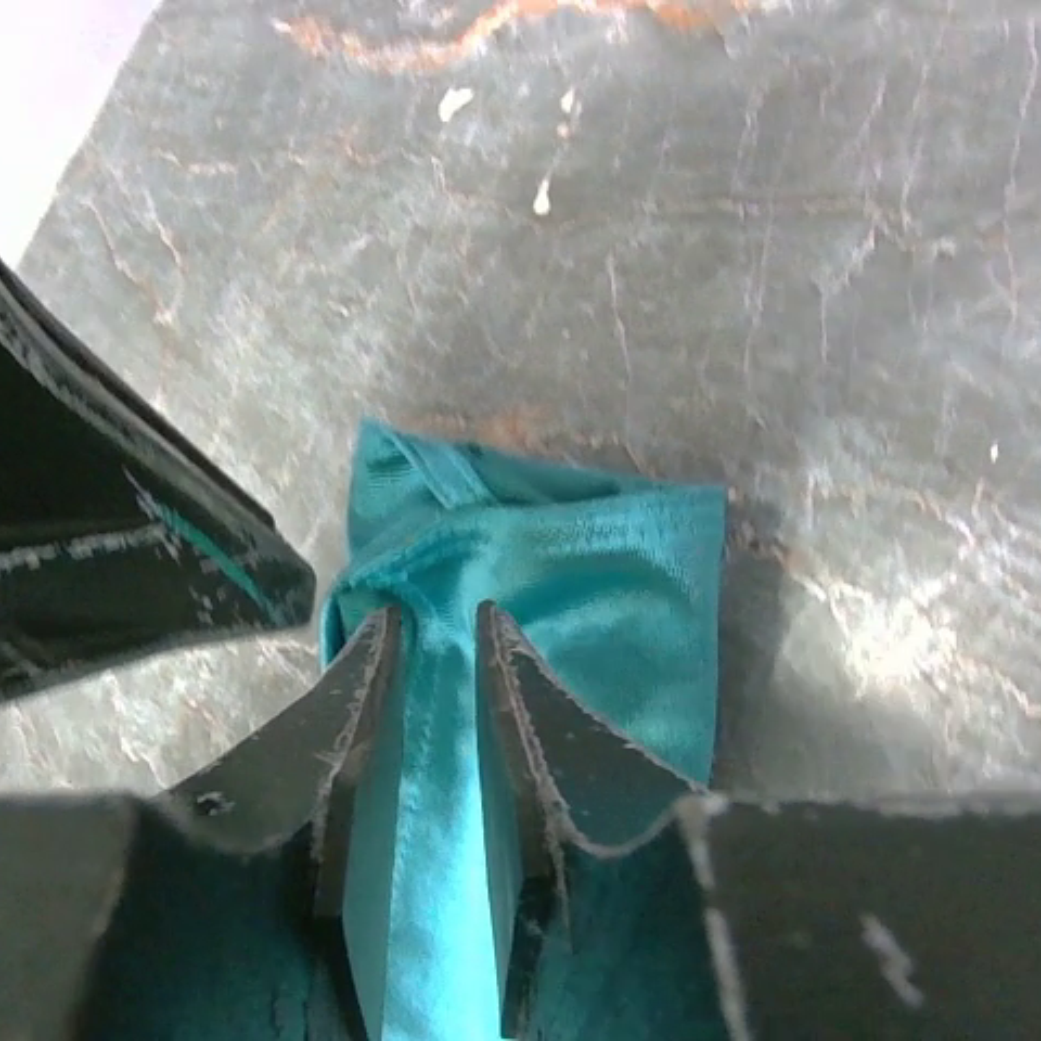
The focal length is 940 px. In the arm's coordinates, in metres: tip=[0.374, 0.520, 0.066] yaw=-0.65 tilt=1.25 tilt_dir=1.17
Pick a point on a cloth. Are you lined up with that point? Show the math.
Cloth: at (571, 543)
Where the gripper would land, going straight down: (597, 662)
Gap right in the picture ≈ 0.010 m, ignoring height (the point only appears left of the landing spot because of the viewpoint)
Gap up in the picture ≈ 0.019 m
Picture right, in the arm's axes = (cos(yaw), sin(yaw)) = (cos(-0.65), sin(-0.65)) = (0.796, -0.605)
Picture up, in the arm's axes = (-sin(yaw), cos(yaw)) = (0.605, 0.796)
Move = gap right × picture right + gap up × picture up = 0.010 × (0.796, -0.605) + 0.019 × (0.605, 0.796) = (0.019, 0.009) m
Goal = tip + move = (0.374, 0.520) + (0.019, 0.009) = (0.393, 0.529) m
Distance to move = √(0.019² + 0.009²) = 0.021 m
Lined up (within 0.02 m)? 0.021 ≥ 0.02, so no
